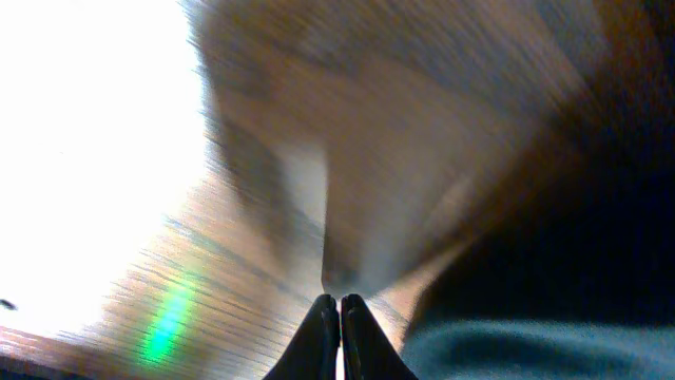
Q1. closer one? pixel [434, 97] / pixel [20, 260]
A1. pixel [434, 97]

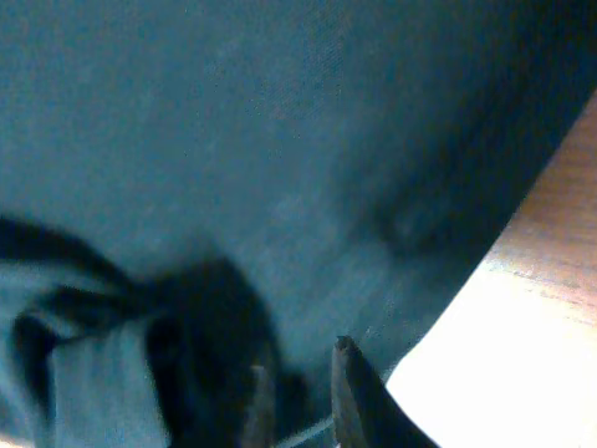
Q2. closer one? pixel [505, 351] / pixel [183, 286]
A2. pixel [505, 351]

